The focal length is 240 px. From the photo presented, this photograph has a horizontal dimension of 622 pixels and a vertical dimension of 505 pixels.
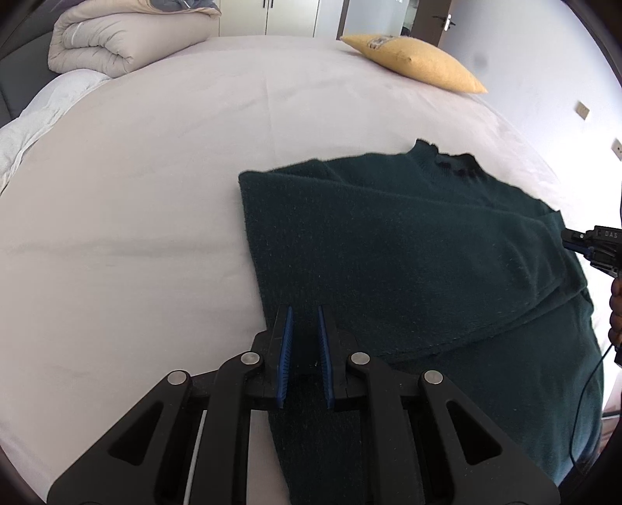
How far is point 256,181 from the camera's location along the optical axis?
0.172 meters

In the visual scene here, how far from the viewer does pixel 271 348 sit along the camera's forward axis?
82 millimetres

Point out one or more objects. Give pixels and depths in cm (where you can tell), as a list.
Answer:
- folded beige duvet (117,39)
- dark green sweater (389,253): 15.0 cm
- yellow pillow (420,66): 45.5 cm

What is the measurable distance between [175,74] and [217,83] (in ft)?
0.589

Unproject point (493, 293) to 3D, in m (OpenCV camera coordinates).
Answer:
(0.143, 0.033, 0.136)

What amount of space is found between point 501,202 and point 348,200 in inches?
8.24

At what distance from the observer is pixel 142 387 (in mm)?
89

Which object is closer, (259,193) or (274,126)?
(259,193)

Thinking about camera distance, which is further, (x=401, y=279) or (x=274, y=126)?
(x=274, y=126)

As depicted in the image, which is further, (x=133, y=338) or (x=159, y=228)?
(x=159, y=228)

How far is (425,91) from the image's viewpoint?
43.9 cm

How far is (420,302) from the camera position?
13.2cm

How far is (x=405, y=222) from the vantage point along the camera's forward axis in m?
0.166

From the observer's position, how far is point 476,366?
109 mm

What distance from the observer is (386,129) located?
25.7 centimetres

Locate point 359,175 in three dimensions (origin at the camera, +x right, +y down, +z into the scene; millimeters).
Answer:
(48, -64, 196)

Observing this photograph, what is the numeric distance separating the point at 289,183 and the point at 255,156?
0.050 metres

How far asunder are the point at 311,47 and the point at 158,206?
32.90 inches
